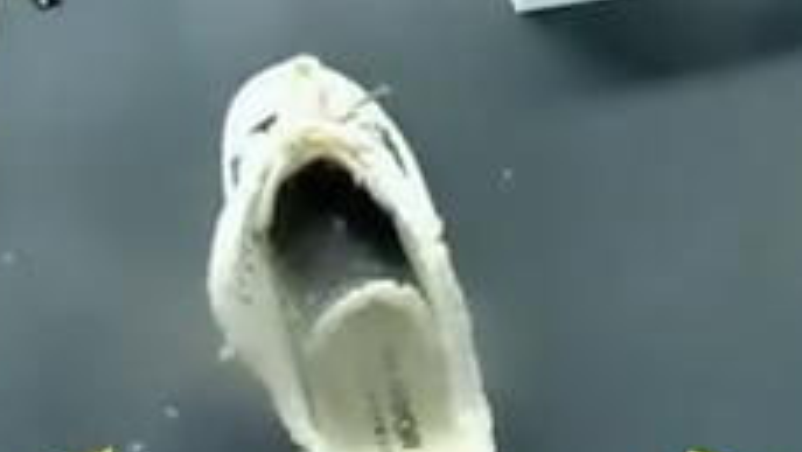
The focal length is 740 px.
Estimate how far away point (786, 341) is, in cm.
35.4
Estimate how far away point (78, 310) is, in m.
0.36
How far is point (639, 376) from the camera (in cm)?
34.5
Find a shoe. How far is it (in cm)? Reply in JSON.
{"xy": [351, 306], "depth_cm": 27.3}
